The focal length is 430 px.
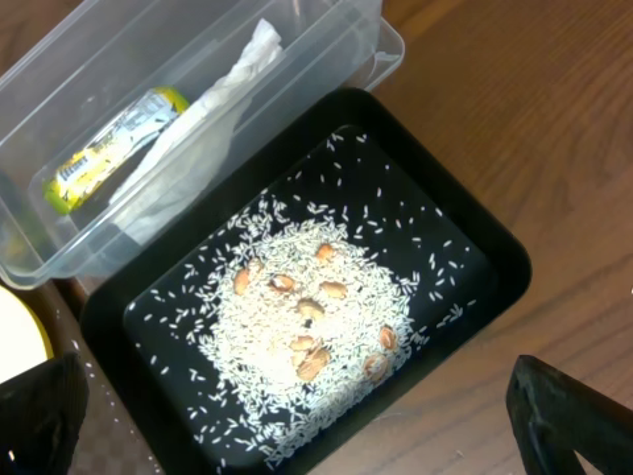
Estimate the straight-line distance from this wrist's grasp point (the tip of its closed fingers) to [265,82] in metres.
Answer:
0.219

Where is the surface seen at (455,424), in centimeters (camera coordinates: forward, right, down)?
(29.7, 9.4, 12.7)

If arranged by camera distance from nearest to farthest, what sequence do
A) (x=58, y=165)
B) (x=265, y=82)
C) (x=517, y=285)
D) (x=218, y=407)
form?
(x=265, y=82)
(x=517, y=285)
(x=218, y=407)
(x=58, y=165)

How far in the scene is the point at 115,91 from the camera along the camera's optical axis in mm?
339

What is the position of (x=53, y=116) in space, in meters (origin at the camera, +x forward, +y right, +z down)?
(0.312, -0.200, -0.092)

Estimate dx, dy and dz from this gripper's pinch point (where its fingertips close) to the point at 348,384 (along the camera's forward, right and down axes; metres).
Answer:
(0.210, 0.028, 0.070)

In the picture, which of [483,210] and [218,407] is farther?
[218,407]

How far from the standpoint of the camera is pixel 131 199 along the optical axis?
0.260m

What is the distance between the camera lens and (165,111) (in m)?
0.333

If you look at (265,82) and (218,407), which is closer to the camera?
(265,82)

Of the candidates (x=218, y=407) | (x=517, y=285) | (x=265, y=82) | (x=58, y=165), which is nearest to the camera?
(x=265, y=82)

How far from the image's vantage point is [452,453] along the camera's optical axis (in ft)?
0.963

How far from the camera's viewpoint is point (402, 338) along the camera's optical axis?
1.005ft

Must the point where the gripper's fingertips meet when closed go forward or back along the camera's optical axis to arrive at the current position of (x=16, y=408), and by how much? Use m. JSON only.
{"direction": "back", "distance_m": 0.025}

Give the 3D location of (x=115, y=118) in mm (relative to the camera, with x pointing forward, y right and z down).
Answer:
(347, -168, -100)

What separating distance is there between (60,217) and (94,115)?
8.8 cm

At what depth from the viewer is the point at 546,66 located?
1.095ft

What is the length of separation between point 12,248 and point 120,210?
7.6 centimetres

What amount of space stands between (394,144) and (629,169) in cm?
16.5

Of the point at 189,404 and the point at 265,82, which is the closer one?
the point at 265,82

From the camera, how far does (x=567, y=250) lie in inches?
12.14

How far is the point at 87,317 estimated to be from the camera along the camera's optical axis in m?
0.299

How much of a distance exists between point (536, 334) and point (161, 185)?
0.903ft

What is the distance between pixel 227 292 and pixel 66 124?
0.611 feet

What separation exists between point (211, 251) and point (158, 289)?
0.172 feet

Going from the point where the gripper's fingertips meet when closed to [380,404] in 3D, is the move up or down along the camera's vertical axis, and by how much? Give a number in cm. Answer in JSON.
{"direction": "down", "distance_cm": 7.9}

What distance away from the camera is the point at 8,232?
26.9 centimetres
